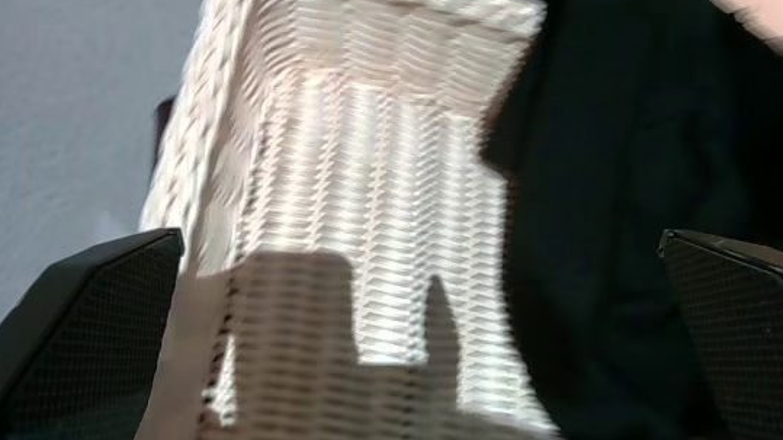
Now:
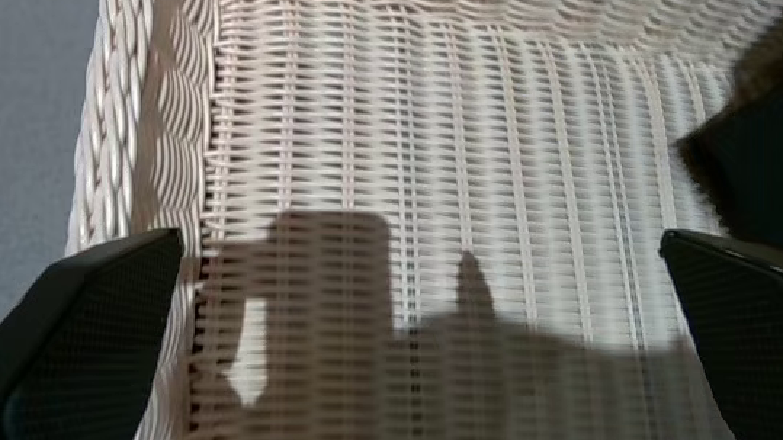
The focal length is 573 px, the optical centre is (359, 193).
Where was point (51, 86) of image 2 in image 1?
[76, 109]
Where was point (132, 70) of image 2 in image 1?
[203, 146]
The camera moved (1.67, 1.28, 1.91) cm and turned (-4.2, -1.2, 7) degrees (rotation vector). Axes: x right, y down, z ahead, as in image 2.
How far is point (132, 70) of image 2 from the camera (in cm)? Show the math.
Match in image 1: (203, 146)
Lens distortion: small
With the camera's turn undone = (203, 146) rotated by (4.2, 1.2, -7) degrees = (208, 123)
Disparity in x = 208 - 132 = 76 px
Pixels from centre = 208 - 359 = -151 px
Depth = (focal length * move right - pixels from centre * move ahead) / disparity = (573 * 1.67 - (-151) * 1.91) / 76 = (956.91 - (-288.41)) / 76 = 1245.32 / 76 = 16.4 cm
